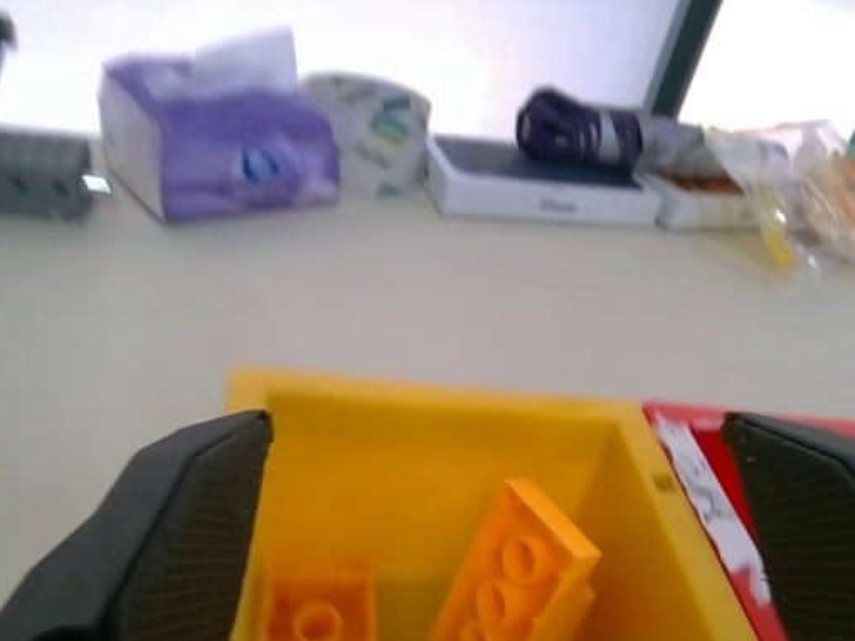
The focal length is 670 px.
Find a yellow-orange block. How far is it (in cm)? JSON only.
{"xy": [512, 598], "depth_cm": 17.1}
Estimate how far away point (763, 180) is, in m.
0.51
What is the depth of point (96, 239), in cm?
36.0
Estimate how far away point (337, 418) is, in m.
0.18
